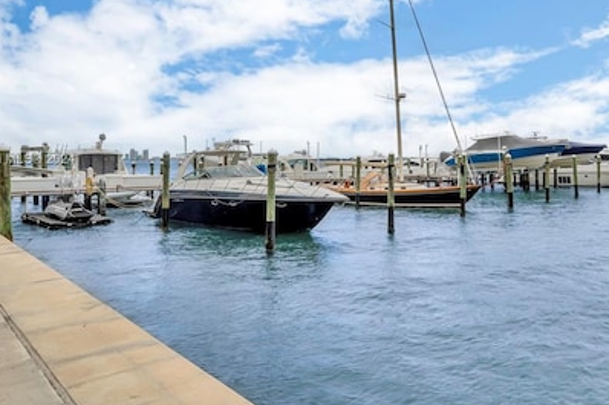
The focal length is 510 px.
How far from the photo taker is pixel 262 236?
58.6 ft

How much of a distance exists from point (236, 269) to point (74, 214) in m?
12.7

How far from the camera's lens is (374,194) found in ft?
91.8

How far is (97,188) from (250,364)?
23.0 meters

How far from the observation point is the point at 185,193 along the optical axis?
66.8 ft

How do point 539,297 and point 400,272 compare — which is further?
point 400,272

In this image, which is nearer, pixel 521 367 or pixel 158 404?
pixel 158 404

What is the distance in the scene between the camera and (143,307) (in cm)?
998

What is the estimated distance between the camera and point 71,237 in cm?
2026

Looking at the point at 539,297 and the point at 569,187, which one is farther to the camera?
the point at 569,187

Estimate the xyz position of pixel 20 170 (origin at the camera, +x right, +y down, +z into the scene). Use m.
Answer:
(-18.56, -2.27, 36.40)

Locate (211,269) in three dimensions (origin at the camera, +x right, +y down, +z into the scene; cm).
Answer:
(-222, 163, 1321)

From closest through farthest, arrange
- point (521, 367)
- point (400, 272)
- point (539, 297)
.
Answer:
1. point (521, 367)
2. point (539, 297)
3. point (400, 272)

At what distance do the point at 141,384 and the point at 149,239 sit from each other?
16.1 m

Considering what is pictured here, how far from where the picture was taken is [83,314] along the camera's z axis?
5.10 metres

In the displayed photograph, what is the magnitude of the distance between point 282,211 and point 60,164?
33143 millimetres

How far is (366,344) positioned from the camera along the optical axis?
24.1 ft

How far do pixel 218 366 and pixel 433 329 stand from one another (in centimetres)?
325

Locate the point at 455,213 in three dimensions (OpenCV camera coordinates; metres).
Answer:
(8.04, 0.57, 26.39)

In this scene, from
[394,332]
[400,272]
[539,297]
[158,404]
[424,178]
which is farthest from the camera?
[424,178]

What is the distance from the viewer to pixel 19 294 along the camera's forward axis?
600 centimetres

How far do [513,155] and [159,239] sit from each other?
122 feet

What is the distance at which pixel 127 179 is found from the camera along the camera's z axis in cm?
3334
